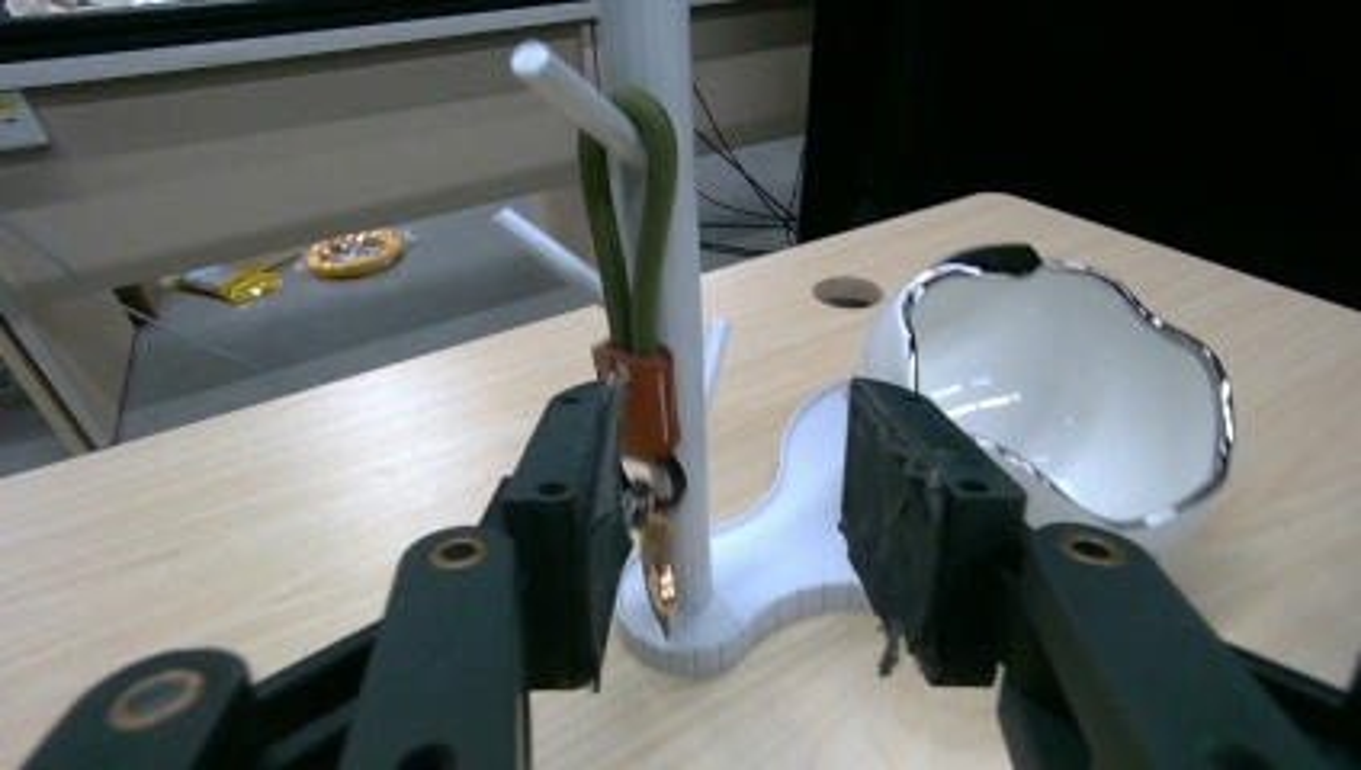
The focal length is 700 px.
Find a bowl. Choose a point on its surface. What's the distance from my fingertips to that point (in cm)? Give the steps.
Where the fingertips would meet: pixel (739, 431), depth ≈ 11.4 cm
Bowl: pixel (1080, 386), depth ≈ 30.3 cm
Forward = object depth - fingertip depth = 30.3 - 11.4 = 18.9 cm
Right of the fingertips ≈ 16.5 cm
Down from the fingertips ≈ -0.7 cm
Straight-line distance = sqrt(forward^2 + right^2 + down^2) = sqrt(18.9^2 + 16.5^2 + (-0.7)^2) = 25.1 cm
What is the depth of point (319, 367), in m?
1.586
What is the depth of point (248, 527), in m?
0.329
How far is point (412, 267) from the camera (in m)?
2.026
